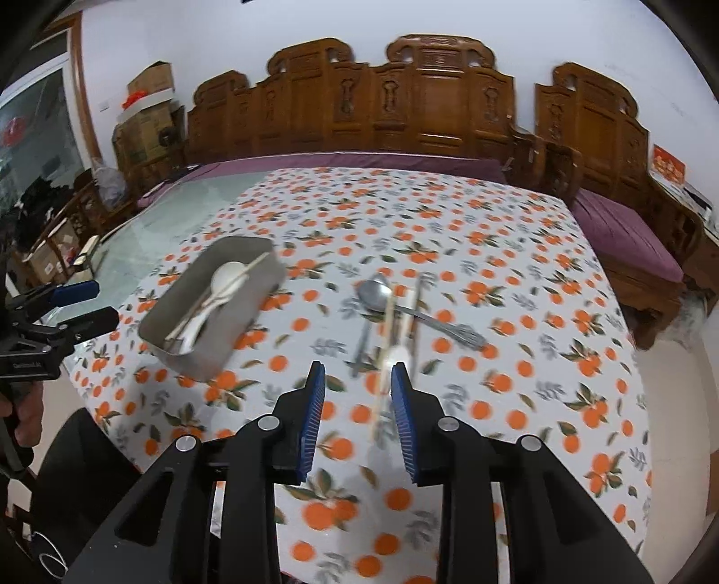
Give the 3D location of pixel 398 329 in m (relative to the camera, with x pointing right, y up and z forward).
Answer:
(0.045, -0.030, 0.305)

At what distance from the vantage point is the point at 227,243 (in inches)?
15.39

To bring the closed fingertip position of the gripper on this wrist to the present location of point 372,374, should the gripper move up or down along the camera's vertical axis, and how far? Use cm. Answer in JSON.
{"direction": "down", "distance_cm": 3.4}

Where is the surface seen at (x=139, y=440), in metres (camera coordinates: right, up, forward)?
(-0.250, -0.157, 0.214)

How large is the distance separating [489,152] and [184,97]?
213.3cm

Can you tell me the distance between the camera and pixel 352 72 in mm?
1027

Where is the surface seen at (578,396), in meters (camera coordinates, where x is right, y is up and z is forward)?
(0.239, -0.101, 0.216)

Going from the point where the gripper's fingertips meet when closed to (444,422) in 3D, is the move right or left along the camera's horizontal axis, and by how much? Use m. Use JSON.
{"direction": "right", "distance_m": 0.026}

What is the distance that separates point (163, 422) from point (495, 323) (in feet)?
1.316

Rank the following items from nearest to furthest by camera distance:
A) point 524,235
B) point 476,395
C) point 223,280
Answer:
point 476,395 < point 223,280 < point 524,235

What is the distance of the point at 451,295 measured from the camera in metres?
0.336

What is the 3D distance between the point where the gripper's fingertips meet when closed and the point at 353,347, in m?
0.166

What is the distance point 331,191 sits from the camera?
599 millimetres

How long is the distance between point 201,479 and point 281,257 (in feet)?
1.304

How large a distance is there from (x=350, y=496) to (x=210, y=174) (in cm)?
166.5

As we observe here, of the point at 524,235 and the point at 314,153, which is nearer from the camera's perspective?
the point at 524,235

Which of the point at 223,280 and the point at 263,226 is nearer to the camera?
the point at 223,280

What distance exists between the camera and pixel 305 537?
0.525ft

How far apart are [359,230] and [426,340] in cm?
24.7

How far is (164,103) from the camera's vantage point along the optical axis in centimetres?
125.8

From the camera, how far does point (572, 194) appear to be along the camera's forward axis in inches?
22.65

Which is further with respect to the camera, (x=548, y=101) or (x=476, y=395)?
(x=548, y=101)

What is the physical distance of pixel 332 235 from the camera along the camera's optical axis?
1.501 ft

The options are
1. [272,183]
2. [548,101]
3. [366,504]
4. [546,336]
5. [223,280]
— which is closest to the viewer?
[366,504]

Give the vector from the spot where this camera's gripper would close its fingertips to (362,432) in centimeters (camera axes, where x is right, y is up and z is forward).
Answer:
(0.3, -7.9, 9.8)

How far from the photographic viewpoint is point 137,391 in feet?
0.853

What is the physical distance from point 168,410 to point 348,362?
218 millimetres
